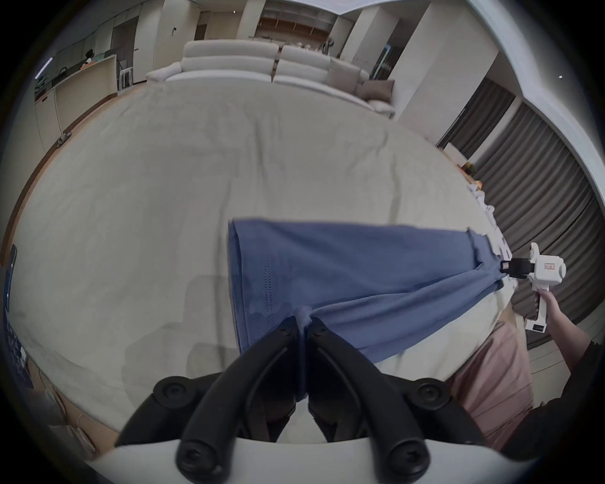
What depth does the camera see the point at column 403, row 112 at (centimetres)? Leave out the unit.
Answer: 139.0
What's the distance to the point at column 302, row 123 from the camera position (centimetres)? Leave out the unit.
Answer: 36.0
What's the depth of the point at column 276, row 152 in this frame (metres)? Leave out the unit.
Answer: 0.262
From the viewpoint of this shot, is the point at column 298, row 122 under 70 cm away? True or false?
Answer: true
